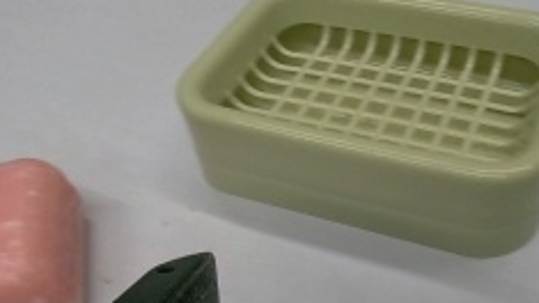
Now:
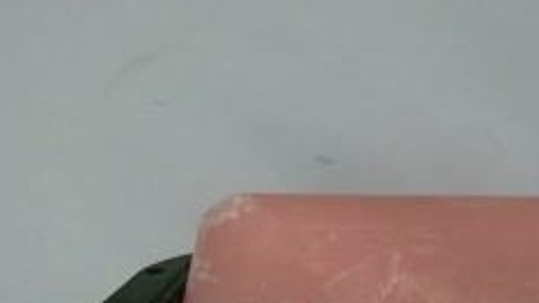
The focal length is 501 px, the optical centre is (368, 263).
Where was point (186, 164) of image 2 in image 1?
out of view
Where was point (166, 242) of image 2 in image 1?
out of view
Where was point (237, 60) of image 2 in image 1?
out of view
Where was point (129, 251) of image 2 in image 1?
out of view
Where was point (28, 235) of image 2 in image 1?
out of view
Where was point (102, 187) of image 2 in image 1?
out of view
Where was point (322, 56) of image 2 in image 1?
out of view
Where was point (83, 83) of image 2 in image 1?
out of view
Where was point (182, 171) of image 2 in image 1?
out of view
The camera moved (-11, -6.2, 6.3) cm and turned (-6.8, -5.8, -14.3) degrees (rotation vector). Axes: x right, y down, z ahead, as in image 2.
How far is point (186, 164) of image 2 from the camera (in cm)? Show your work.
In image 1: out of view, so can't triangulate
Depth ≈ 13.5 cm
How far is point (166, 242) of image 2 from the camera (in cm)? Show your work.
In image 1: out of view, so can't triangulate
Depth ≈ 12.3 cm
